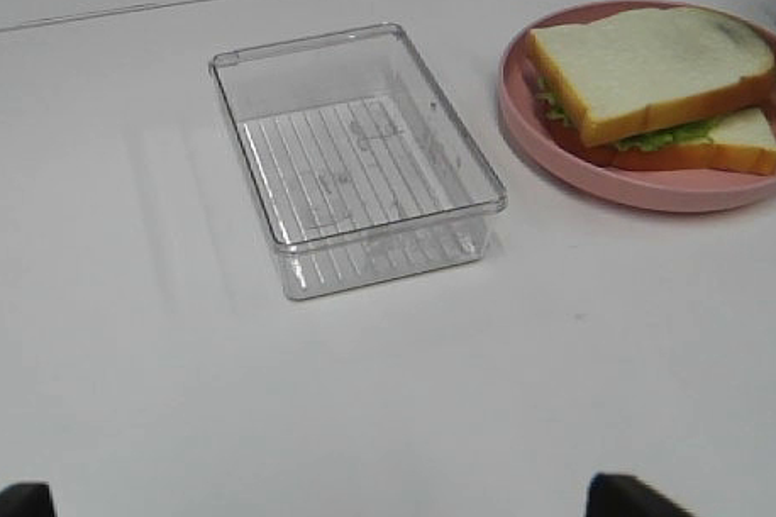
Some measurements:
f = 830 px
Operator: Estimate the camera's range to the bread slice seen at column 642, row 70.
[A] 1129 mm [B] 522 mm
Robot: B
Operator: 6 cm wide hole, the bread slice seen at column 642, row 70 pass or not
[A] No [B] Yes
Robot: A
